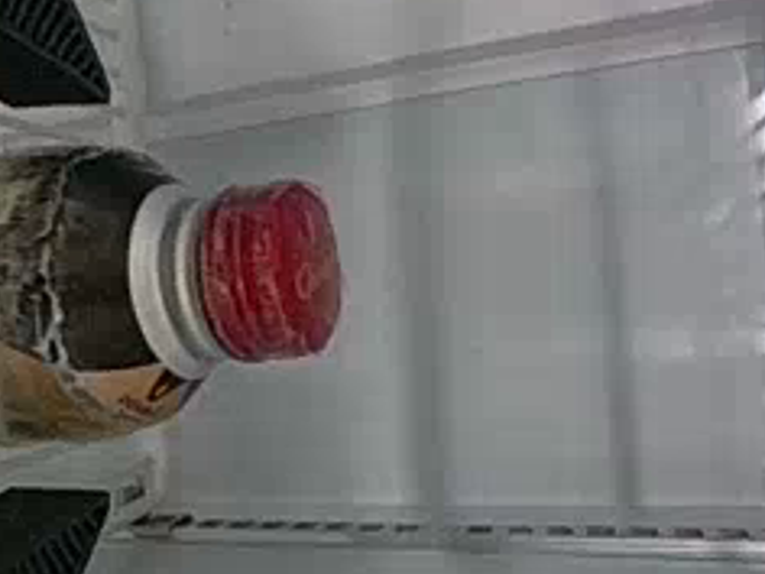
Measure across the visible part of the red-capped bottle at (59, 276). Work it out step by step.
Actual size ~ 6.3 cm
Edges: (59, 147), (59, 439)
Apparent size = 439 - 147 = 292 px
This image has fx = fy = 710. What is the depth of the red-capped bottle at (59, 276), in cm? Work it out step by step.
Depth = focal length * actual size / apparent size = 710 * 6.3 / 292 = 15.3 cm
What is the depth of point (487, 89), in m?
0.292
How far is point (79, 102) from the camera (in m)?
0.166
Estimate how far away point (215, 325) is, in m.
0.139
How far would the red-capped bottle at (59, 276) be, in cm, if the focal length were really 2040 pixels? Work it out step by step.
Depth = focal length * actual size / apparent size = 2040 * 6.3 / 292 = 44.0 cm
